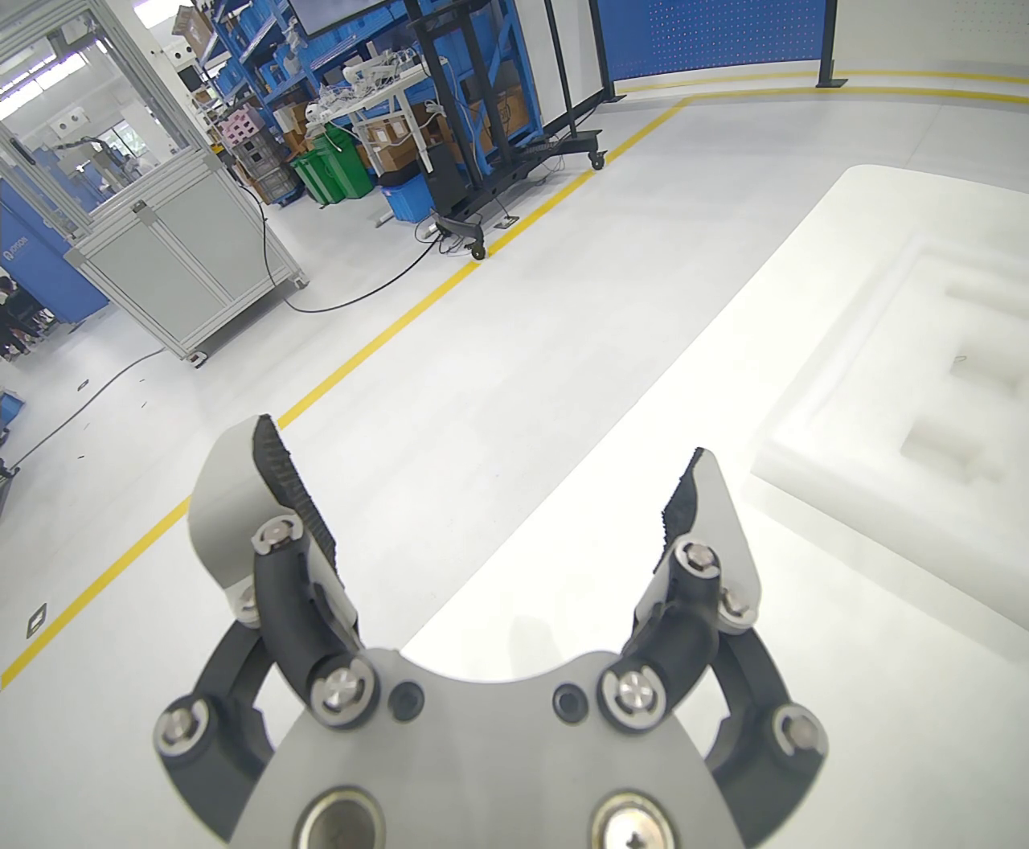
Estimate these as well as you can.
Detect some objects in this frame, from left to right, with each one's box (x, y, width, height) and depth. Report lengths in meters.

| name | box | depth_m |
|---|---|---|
| blue storage rack | [202, 0, 341, 174] | 3.047 |
| blue plastic bin | [215, 59, 29, 36] | 3.918 |
| cardboard box | [283, 130, 27, 24] | 3.959 |
| green plastic bin | [290, 150, 56, 55] | 3.661 |
| green plastic bin | [314, 124, 59, 75] | 3.383 |
| white small table | [323, 64, 110, 111] | 1.921 |
| cardboard box | [377, 136, 41, 35] | 2.479 |
| blue plastic bin | [381, 174, 52, 49] | 2.526 |
| black rolling stand | [405, 0, 200, 260] | 2.246 |
| blue plastic bin | [435, 9, 61, 68] | 1.953 |
| cardboard box | [469, 86, 61, 68] | 2.501 |
| blue pegboard panel | [599, 0, 226, 80] | 2.511 |

